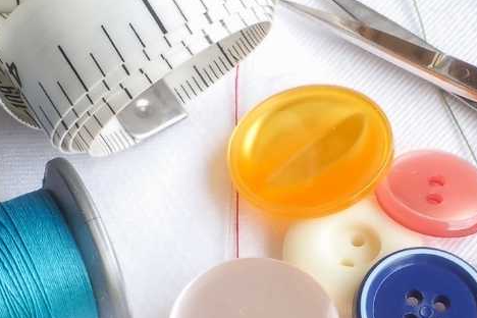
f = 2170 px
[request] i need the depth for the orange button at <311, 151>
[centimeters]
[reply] 30.6 cm
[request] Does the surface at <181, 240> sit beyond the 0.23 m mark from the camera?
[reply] yep
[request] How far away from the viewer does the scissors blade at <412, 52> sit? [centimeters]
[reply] 31.2 cm
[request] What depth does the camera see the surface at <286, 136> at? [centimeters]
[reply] 30.9 cm
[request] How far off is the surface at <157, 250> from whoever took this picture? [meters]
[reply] 0.306 m
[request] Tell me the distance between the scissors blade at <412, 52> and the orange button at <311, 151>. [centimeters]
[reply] 2.1 cm
